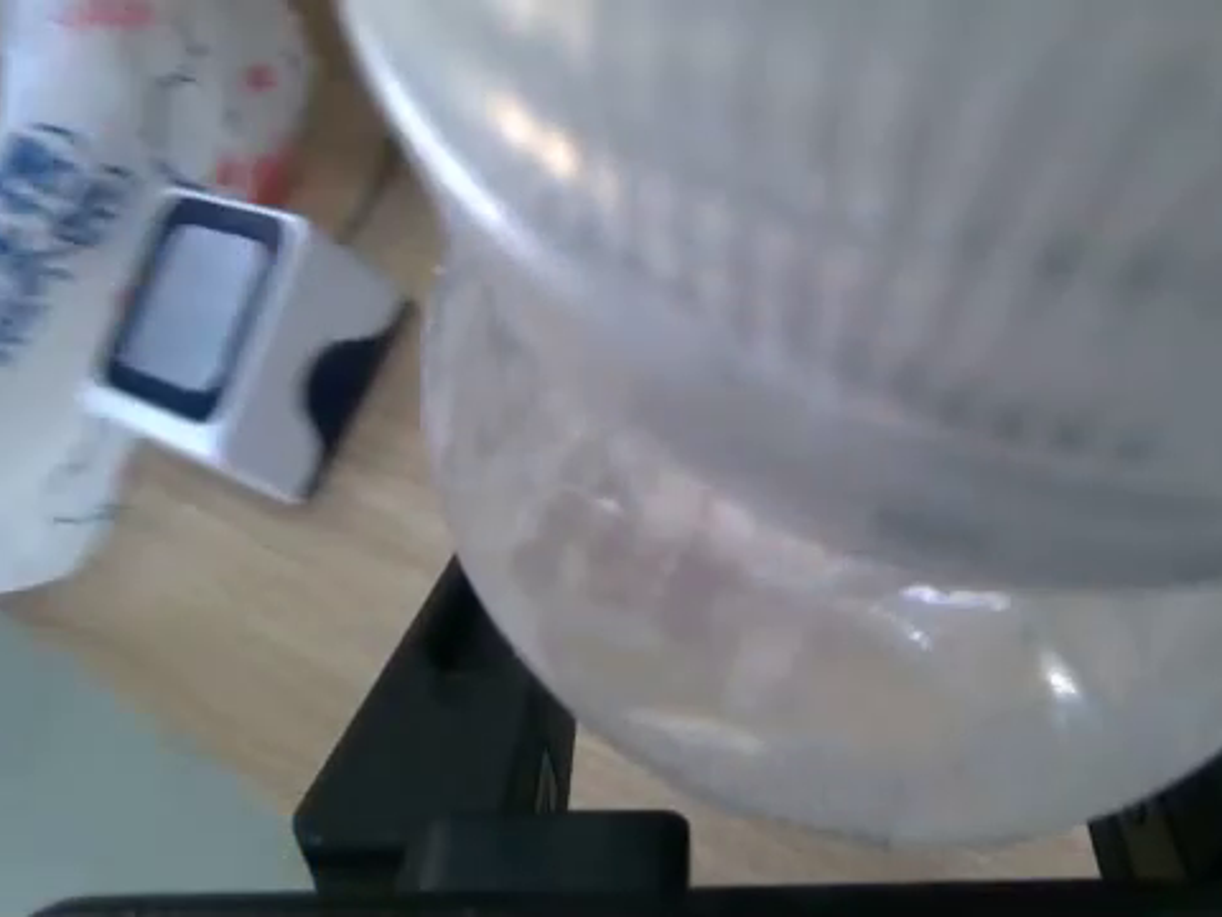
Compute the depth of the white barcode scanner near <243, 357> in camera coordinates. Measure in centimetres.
approximately 33.4 cm
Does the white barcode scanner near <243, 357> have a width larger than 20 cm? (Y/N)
N
